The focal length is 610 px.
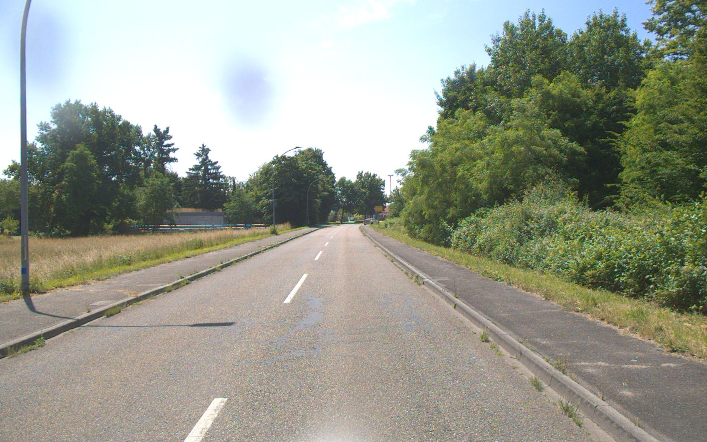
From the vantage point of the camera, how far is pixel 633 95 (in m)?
34.7

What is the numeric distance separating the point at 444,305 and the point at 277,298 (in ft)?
10.6

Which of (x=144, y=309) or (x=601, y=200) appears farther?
(x=601, y=200)

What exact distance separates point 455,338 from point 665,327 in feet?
8.29

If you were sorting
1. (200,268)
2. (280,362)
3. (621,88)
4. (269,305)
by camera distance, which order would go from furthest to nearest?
1. (621,88)
2. (200,268)
3. (269,305)
4. (280,362)

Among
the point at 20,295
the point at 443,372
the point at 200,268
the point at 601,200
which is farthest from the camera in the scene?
the point at 601,200

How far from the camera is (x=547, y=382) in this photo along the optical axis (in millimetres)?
5802

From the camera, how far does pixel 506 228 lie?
25197 millimetres

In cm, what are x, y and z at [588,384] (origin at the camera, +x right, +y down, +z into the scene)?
(205, 135, 531)

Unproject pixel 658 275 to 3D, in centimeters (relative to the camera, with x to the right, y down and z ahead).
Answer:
(615, 105, 1231)

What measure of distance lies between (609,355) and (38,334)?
7.19 m

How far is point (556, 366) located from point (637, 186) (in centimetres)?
2686

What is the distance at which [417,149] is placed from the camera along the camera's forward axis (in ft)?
122

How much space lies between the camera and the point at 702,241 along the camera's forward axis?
1024 cm

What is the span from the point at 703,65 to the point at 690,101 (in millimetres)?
1750

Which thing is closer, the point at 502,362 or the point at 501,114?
the point at 502,362

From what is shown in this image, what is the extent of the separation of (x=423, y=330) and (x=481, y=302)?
2324 mm

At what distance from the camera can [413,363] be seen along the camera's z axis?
6565 millimetres

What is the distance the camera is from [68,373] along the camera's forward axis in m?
6.36

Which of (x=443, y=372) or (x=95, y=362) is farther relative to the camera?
(x=95, y=362)

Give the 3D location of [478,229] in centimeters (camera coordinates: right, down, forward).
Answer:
(582, 37, 2852)

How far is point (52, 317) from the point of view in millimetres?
9595

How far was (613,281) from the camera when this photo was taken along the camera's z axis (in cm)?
1378
